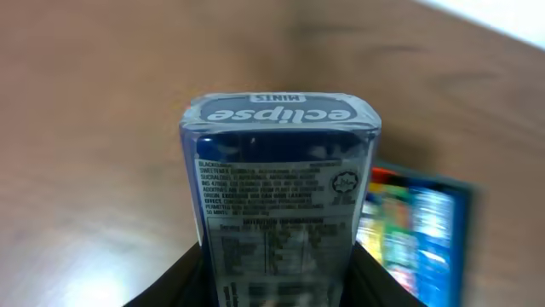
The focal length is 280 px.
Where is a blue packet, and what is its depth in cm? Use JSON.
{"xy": [278, 146], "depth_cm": 6.2}
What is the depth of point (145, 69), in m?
0.265
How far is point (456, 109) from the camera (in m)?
0.360
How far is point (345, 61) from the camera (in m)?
0.322
